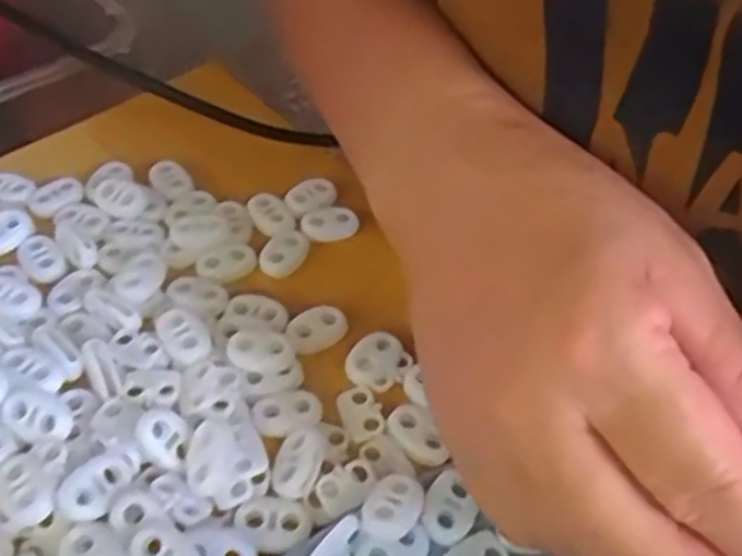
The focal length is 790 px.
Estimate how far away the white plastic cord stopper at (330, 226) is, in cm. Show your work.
Edges: (301, 230), (359, 219)
Actual size ≈ 2.3 cm
Apparent size = sqrt((359 - 301)^2 + (230 - 219)^2) = 59 px
Distance from the camera = focal length * actual size / apparent size = 790 * 2.3 / 59 = 30.8 cm
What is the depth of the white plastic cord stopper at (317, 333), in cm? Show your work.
Edges: (292, 344), (344, 313)
Actual size ≈ 2.1 cm
Apparent size = sqrt((344 - 292)^2 + (344 - 313)^2) = 61 px
Distance from the camera = focal length * actual size / apparent size = 790 * 2.1 / 61 = 27.2 cm
